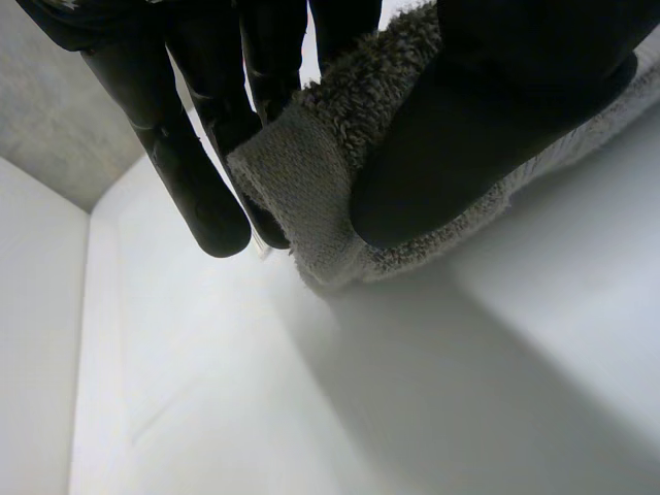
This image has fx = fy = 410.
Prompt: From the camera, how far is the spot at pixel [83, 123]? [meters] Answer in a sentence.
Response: The picture puts the spot at pixel [83, 123] at a depth of 0.641 m.

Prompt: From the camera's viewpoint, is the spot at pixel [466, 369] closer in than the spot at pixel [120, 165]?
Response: yes

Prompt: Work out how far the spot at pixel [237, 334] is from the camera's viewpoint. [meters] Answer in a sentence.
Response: In camera coordinates, the spot at pixel [237, 334] has a depth of 0.289 m.

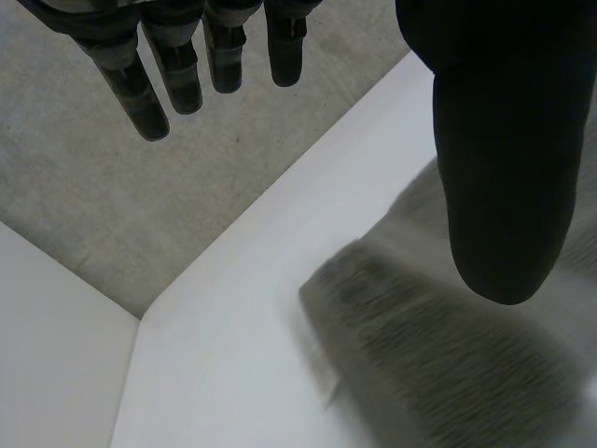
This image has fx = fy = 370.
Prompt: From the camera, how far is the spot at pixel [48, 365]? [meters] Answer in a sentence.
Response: The picture puts the spot at pixel [48, 365] at a depth of 0.431 m.

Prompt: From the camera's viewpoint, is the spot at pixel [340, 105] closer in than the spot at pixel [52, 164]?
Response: no

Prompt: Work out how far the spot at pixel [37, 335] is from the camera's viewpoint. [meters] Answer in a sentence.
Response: In camera coordinates, the spot at pixel [37, 335] has a depth of 0.454 m.

